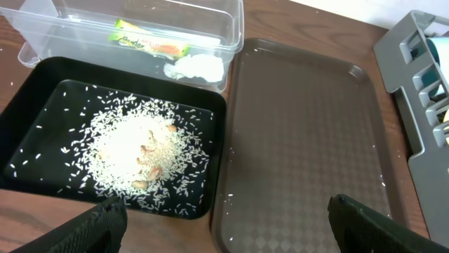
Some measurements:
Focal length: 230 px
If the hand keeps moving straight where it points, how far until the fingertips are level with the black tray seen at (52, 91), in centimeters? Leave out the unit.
25.6

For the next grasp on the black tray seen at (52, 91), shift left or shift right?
left

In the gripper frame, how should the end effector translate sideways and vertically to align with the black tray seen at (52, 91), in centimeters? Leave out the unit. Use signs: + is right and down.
[-26.1, 2.9]

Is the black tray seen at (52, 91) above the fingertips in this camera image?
yes

